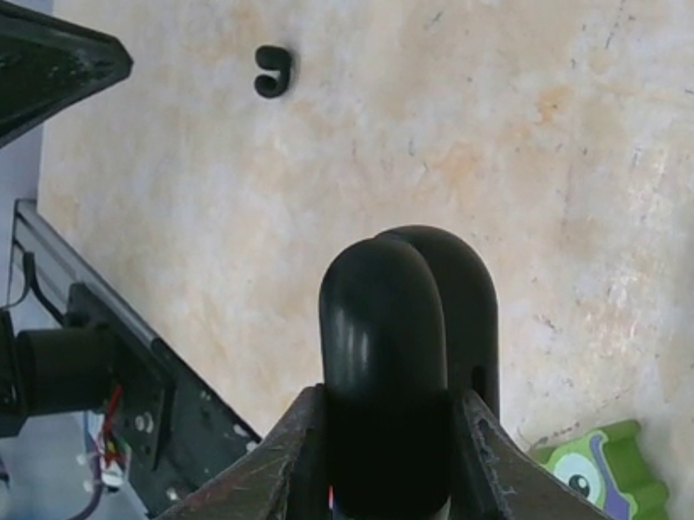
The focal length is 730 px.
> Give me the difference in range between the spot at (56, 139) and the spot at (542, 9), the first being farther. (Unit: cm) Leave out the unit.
43.7
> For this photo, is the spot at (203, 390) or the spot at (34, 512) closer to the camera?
spot at (203, 390)
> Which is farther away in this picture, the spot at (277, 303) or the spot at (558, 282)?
spot at (277, 303)
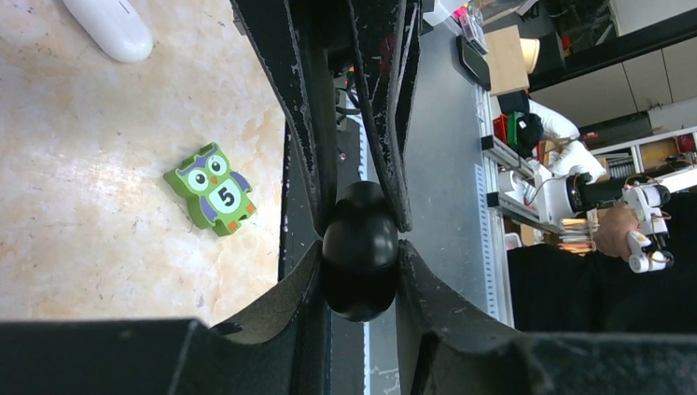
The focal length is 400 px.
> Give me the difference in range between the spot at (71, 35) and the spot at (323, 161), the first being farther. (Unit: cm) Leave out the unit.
16.6
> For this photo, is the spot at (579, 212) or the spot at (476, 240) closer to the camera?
spot at (476, 240)
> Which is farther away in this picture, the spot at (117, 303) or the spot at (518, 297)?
spot at (518, 297)
